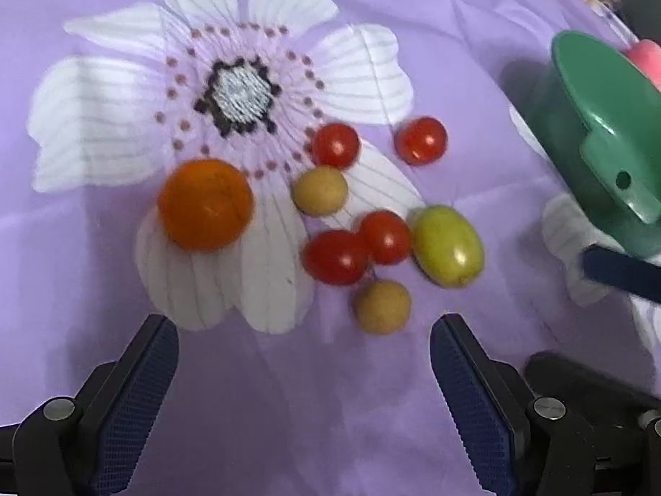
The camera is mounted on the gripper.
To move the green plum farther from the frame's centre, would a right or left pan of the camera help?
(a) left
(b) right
(a)
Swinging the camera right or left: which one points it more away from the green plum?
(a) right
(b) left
(b)
